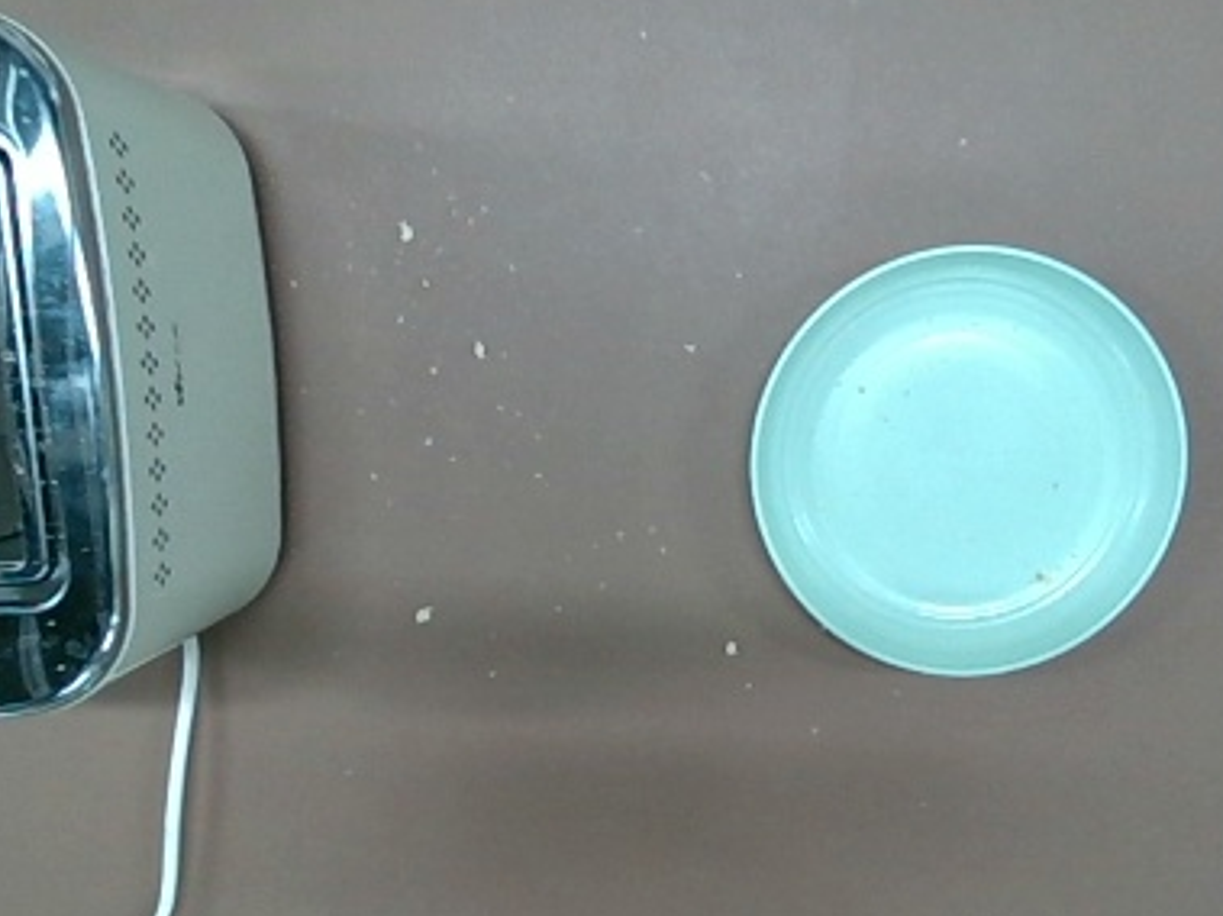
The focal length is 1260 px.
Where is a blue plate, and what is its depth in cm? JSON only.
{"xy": [969, 440], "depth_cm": 58.5}
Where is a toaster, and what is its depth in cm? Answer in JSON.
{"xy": [40, 214], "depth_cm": 41.7}
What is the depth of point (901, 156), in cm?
57.7
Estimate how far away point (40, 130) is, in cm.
41.5
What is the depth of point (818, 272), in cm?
58.6
